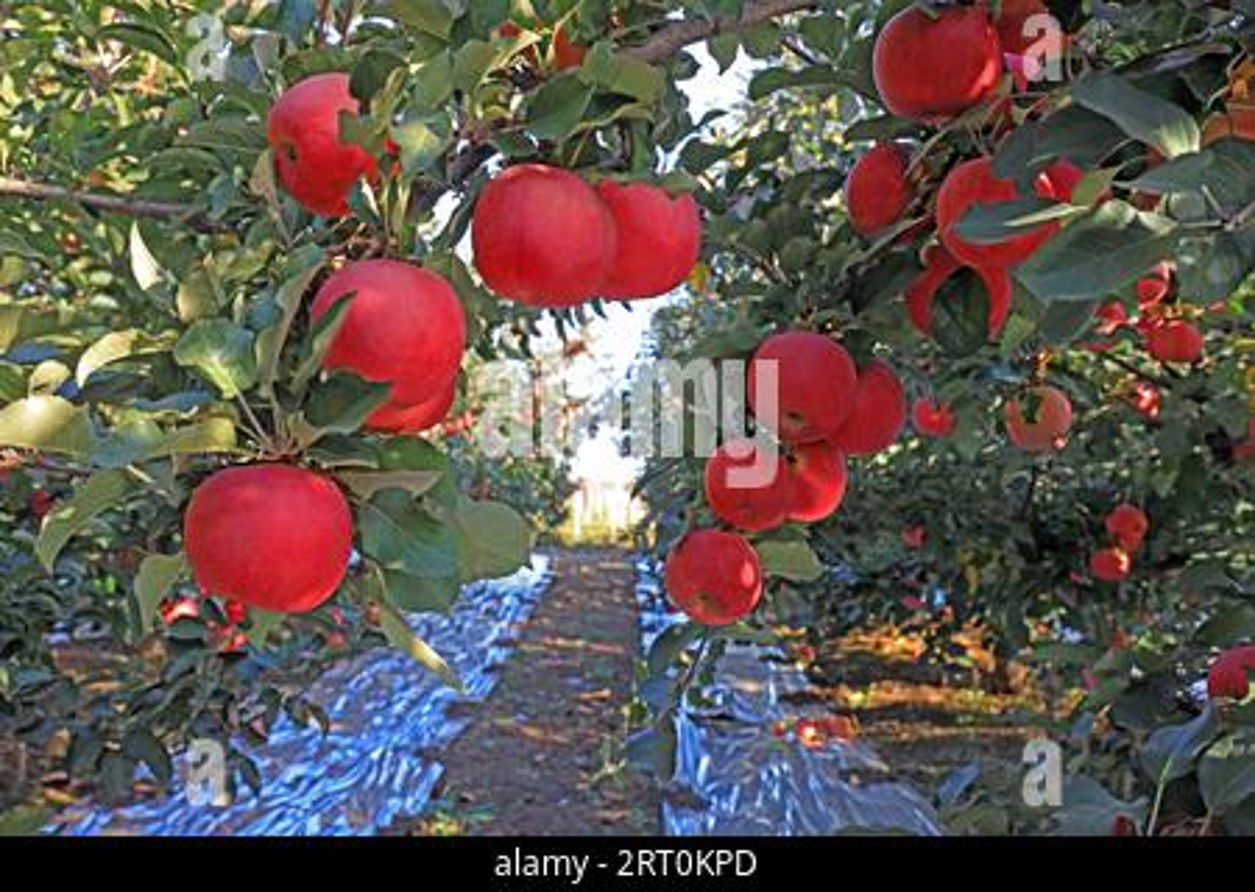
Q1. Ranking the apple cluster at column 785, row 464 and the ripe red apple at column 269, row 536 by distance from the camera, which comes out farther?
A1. The apple cluster.

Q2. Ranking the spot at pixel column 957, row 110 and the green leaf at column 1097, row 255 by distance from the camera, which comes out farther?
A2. The spot at pixel column 957, row 110.

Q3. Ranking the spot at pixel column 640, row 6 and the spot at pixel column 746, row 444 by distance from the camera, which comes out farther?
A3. The spot at pixel column 746, row 444.

